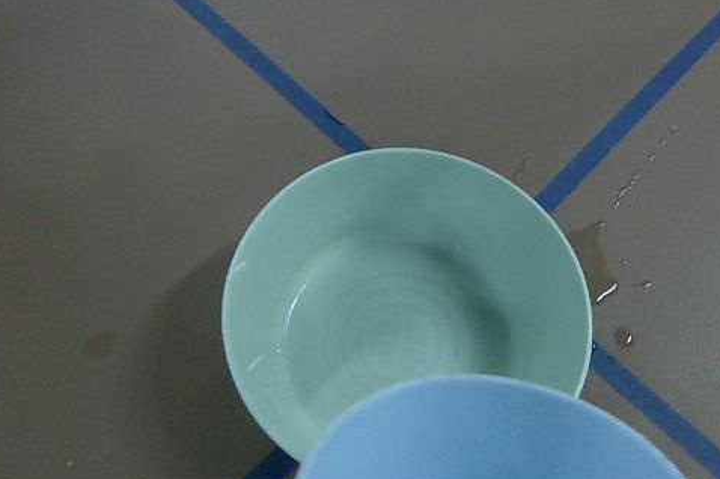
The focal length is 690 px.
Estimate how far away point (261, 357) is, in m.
0.240
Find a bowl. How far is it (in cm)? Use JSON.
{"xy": [399, 264], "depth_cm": 27.8}
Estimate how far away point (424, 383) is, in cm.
15.3
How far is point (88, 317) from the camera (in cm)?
26.0
